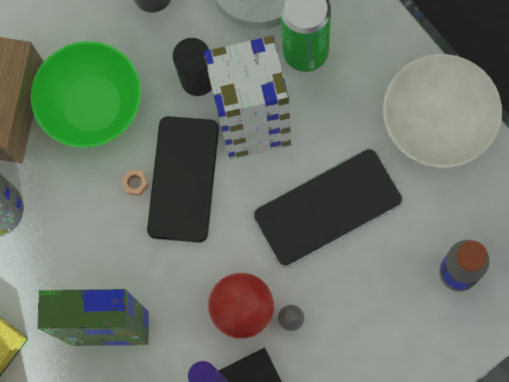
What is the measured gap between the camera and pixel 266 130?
1261 millimetres

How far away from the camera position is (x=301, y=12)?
123.8 centimetres

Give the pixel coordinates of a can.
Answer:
(305, 33)

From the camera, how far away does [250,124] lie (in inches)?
48.24

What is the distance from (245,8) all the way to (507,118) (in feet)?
2.823

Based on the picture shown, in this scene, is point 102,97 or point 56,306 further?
point 102,97

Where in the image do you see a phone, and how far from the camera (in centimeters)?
(183, 179), 133.3 centimeters

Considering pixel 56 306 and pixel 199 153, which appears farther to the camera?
pixel 199 153

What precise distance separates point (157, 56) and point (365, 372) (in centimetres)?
43.3

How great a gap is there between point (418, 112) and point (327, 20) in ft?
0.578

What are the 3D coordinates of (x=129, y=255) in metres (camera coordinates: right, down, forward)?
(-0.140, 0.072, 1.325)

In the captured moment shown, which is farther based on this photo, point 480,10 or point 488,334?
point 480,10

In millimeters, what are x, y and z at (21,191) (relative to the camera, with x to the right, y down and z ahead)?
(-265, 0, 1347)

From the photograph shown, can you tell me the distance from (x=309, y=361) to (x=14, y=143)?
0.403 metres

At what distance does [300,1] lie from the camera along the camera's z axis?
4.070 feet

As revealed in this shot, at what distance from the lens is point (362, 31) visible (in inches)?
54.00

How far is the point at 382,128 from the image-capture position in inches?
52.94

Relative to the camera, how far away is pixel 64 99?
1364 mm

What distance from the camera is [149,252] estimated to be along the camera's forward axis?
132.4 cm
